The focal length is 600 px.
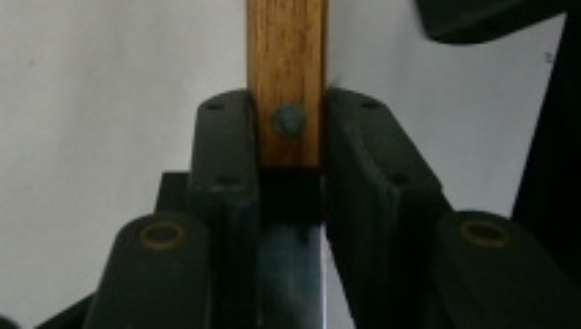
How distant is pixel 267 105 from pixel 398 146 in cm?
2.1

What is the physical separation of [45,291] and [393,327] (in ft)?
0.375

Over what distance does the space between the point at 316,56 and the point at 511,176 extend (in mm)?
112

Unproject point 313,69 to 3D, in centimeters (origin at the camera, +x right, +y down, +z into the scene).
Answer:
(0.3, -1.4, 8.9)

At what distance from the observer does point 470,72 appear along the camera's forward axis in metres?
0.178

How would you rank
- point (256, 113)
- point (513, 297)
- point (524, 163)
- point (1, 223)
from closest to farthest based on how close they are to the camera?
point (513, 297) → point (256, 113) → point (1, 223) → point (524, 163)

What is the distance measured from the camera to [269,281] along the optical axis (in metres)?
0.093

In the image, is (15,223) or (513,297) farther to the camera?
(15,223)

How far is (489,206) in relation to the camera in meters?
0.180

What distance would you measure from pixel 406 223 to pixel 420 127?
0.107 m

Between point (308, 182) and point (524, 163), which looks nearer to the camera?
point (308, 182)

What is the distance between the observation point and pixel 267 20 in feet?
0.284

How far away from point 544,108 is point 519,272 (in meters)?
0.138

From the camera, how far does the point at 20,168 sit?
0.156 m

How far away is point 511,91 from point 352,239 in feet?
0.384

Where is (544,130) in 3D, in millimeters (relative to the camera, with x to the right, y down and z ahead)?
(77, -11, 190)

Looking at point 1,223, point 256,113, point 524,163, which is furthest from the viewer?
point 524,163

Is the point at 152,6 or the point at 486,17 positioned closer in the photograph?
the point at 486,17

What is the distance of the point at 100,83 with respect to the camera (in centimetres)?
15.9

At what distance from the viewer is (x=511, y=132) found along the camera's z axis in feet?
0.593

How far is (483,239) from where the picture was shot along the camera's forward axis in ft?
0.231

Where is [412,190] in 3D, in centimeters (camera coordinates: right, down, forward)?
(1.4, 0.3, 7.2)

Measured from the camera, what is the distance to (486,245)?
6.8 cm
